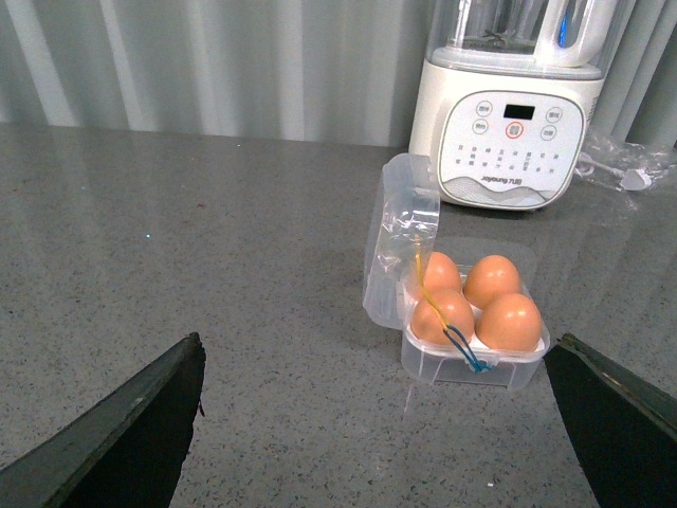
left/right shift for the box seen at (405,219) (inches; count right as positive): +1
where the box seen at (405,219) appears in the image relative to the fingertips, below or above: above
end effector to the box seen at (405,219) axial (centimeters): 14
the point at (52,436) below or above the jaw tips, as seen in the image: below
